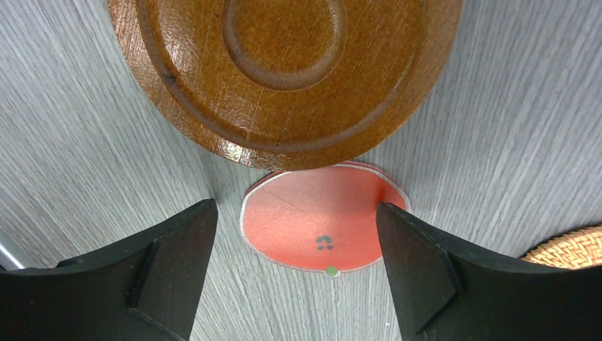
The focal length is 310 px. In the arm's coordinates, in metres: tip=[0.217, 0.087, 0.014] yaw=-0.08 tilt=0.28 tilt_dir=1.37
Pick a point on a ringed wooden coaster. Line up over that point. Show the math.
Ringed wooden coaster: pixel (284, 64)
Going straight down, the gripper lands at: (294, 203)
Offset right in the image ~ -0.003 m
Offset up in the image ~ 0.069 m
Image right, in the arm's axes = (cos(yaw), sin(yaw)) = (cos(-0.08), sin(-0.08)) = (0.997, -0.080)
Image up, in the arm's axes = (-sin(yaw), cos(yaw)) = (0.080, 0.997)
Move = offset right * image right + offset up * image up = -0.003 * (0.997, -0.080) + 0.069 * (0.080, 0.997) = (0.003, 0.069) m
New position = tip + move = (0.217, 0.087) + (0.003, 0.069) = (0.220, 0.156) m
Distance to move = sqrt(0.003**2 + 0.069**2) = 0.069 m
Lined up already (within 0.02 m)? 0.069 >= 0.02, so no
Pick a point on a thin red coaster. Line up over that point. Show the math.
Thin red coaster: pixel (323, 220)
Going straight down, the gripper lands at: (294, 203)
Offset right in the image ~ 0.016 m
Offset up in the image ~ -0.013 m
Image right, in the arm's axes = (cos(yaw), sin(yaw)) = (cos(-0.08), sin(-0.08)) = (0.997, -0.080)
Image up, in the arm's axes = (-sin(yaw), cos(yaw)) = (0.080, 0.997)
Move = offset right * image right + offset up * image up = 0.016 * (0.997, -0.080) + (-0.013) * (0.080, 0.997) = (0.015, -0.014) m
New position = tip + move = (0.217, 0.087) + (0.015, -0.014) = (0.232, 0.073) m
Distance to move = sqrt(0.015**2 + (-0.014)**2) = 0.021 m
Lined up already (within 0.02 m)? 0.021 >= 0.02, so no
